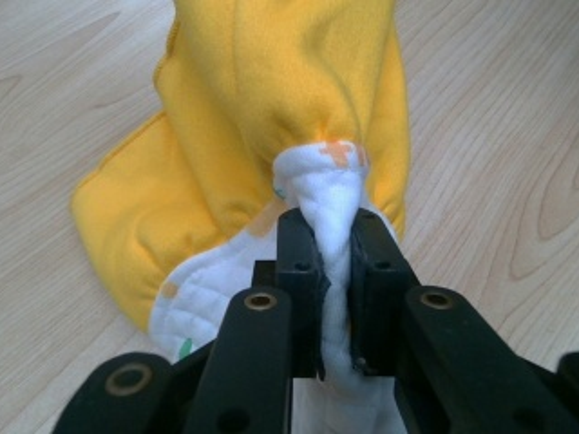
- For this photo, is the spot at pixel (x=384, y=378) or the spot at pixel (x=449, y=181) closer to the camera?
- The spot at pixel (x=384, y=378)
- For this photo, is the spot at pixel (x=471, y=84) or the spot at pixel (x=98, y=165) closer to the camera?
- The spot at pixel (x=98, y=165)
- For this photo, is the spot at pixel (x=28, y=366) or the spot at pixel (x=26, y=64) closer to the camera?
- The spot at pixel (x=28, y=366)
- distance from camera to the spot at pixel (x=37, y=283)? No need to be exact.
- 7 inches
